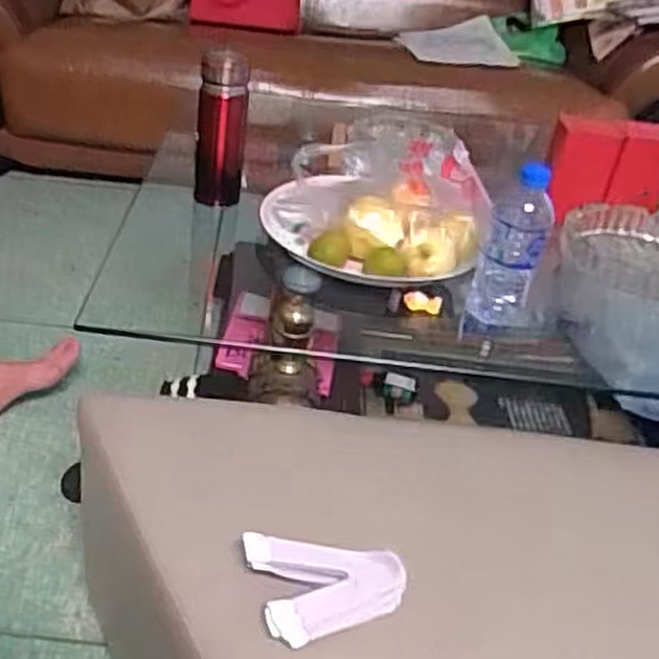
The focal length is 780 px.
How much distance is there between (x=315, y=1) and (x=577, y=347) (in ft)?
4.496

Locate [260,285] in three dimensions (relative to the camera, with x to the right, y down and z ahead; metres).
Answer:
(-0.147, -0.094, 1.611)

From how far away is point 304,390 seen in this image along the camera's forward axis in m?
1.124

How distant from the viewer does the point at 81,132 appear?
6.364 feet

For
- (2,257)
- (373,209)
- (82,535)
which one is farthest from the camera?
(2,257)

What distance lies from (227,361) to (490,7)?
61.38 inches

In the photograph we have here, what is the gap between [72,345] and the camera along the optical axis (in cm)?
132.6

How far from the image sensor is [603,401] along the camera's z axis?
1.475m

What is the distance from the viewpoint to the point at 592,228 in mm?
1214

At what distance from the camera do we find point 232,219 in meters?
1.752

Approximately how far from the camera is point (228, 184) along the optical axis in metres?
1.113

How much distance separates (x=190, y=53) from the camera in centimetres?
197.0

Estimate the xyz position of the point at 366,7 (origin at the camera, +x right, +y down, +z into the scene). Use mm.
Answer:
(106, -1004, 2440)

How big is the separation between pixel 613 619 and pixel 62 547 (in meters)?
0.733

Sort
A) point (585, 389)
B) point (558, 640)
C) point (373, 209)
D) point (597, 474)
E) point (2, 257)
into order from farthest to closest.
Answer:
point (2, 257), point (585, 389), point (373, 209), point (597, 474), point (558, 640)

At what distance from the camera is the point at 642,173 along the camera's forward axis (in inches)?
49.22

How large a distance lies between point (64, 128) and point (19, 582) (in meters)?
1.269

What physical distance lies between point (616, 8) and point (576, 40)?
13.7 centimetres

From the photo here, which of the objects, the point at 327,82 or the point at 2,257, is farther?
the point at 327,82

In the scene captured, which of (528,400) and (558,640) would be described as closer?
(558,640)

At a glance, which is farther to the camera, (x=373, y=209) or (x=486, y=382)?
(x=486, y=382)

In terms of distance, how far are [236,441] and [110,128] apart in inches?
52.57

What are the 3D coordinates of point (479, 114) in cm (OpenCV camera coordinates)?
(37.1, -54.8, 203.0)
